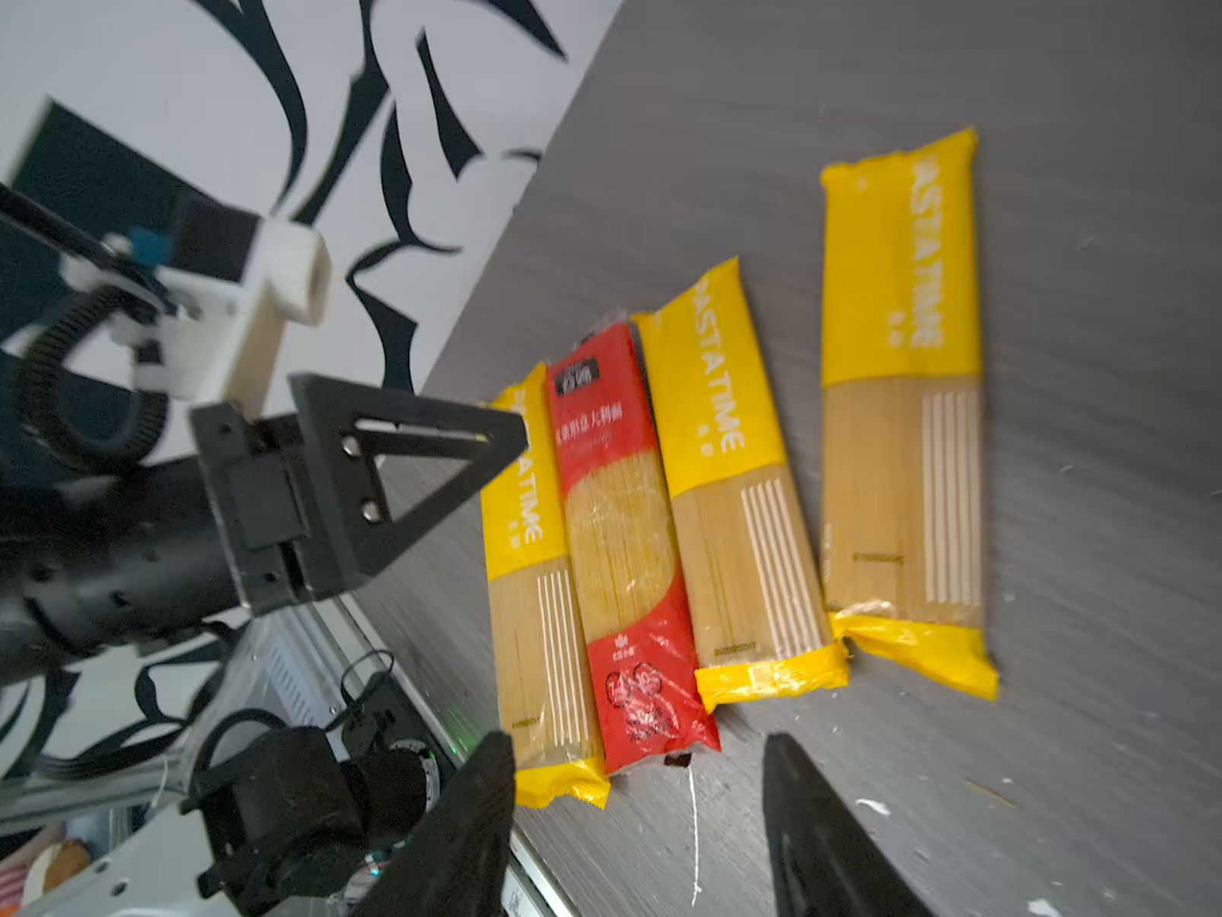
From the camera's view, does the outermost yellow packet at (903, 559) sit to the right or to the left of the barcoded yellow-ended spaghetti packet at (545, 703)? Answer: right
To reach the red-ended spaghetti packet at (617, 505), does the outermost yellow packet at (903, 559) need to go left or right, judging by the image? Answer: left
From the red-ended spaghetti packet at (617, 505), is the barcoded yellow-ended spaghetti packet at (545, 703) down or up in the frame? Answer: down
